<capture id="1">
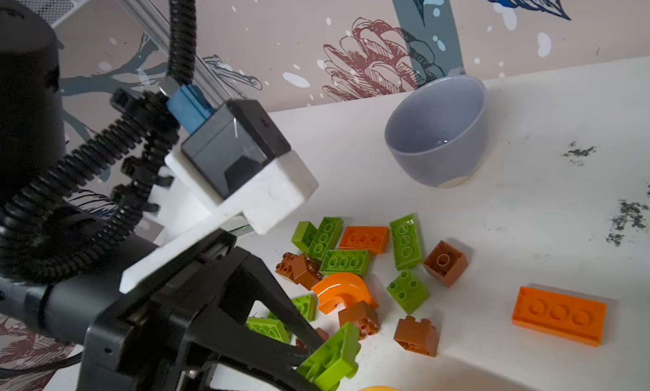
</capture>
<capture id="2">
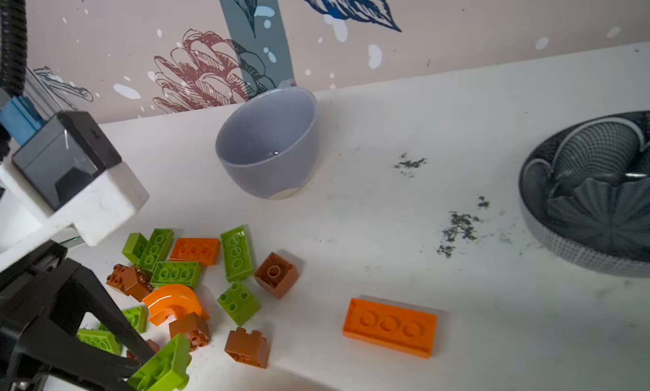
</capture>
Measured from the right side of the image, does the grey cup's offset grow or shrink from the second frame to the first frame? shrink
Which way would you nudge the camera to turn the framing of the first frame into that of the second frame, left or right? right
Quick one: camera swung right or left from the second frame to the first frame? left
